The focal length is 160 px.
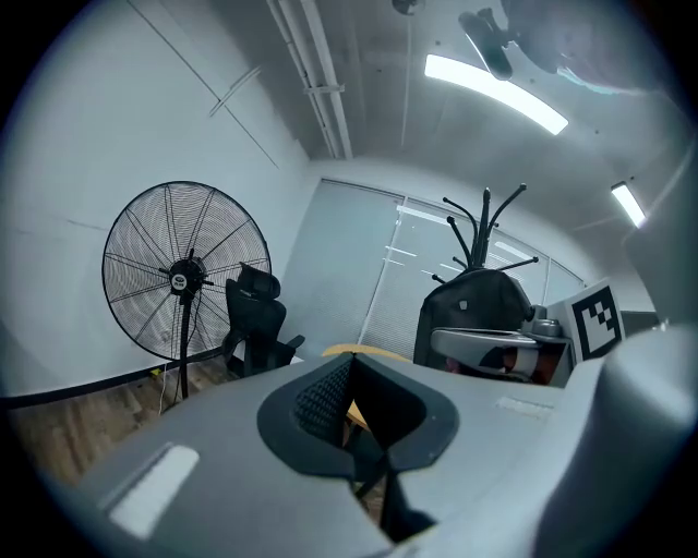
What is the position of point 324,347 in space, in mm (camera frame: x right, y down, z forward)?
(-280, 762, 1698)

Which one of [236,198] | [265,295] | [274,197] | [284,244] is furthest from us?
[284,244]

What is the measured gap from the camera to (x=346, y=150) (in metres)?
1.663

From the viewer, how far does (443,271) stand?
1.590 meters

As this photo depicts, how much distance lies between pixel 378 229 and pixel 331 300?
3.003ft

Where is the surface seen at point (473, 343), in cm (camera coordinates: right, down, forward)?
(11.5, 6.2, 12.6)

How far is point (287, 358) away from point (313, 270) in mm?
937

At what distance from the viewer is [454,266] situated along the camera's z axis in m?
1.576

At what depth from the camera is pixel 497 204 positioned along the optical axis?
1.498 meters

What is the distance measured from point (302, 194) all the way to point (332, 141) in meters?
0.716

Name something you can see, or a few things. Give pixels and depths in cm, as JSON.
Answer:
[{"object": "backpack", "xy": [474, 310], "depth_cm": 34.6}]

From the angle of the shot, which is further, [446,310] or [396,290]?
[396,290]

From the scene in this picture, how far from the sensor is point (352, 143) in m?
1.799

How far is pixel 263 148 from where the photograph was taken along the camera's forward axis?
3.843 feet

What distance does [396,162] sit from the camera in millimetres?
1714

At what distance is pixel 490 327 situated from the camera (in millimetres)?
311

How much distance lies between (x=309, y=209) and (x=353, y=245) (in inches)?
27.90

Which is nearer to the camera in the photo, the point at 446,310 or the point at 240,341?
the point at 446,310
